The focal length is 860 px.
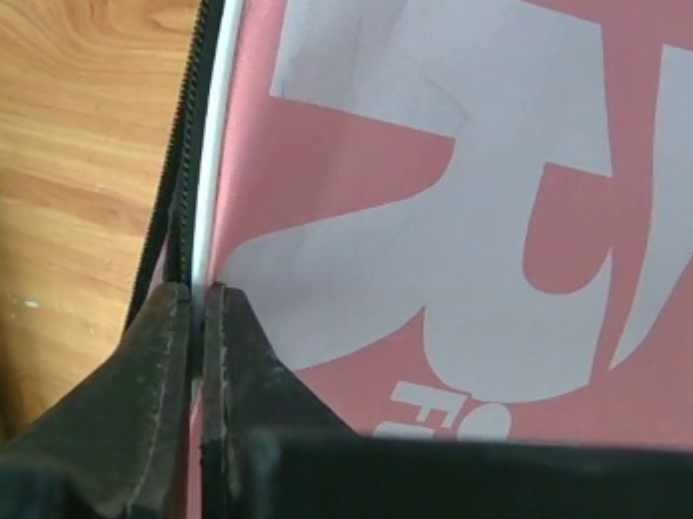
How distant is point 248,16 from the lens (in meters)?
0.135

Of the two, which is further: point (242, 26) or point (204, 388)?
point (242, 26)

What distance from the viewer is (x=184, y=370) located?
4.10 inches

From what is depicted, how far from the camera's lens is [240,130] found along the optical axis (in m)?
0.138

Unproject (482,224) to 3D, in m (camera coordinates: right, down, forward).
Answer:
(0.026, -0.007, 0.174)

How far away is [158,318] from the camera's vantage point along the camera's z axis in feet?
0.400

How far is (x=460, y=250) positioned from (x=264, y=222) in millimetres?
45

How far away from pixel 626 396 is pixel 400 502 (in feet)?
0.609

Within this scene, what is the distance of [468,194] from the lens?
17.0cm

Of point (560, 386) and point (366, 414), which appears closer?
point (366, 414)

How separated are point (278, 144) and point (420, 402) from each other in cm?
6.6

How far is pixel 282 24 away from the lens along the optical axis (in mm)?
138

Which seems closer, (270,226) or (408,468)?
(408,468)

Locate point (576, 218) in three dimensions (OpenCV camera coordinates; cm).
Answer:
(4.5, -0.9, 18.4)

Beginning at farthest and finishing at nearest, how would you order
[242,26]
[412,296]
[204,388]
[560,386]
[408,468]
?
[560,386]
[412,296]
[242,26]
[204,388]
[408,468]

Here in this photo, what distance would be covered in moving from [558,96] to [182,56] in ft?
0.766

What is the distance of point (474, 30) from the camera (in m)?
0.158

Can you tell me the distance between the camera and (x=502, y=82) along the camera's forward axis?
6.47 inches

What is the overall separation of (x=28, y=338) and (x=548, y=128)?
0.303 metres

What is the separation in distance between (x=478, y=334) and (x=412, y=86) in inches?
2.20

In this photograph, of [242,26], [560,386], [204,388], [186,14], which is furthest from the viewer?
[186,14]

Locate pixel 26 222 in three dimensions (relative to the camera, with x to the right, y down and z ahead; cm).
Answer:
(-15.6, -1.8, 40.0)

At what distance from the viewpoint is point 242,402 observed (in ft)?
0.304
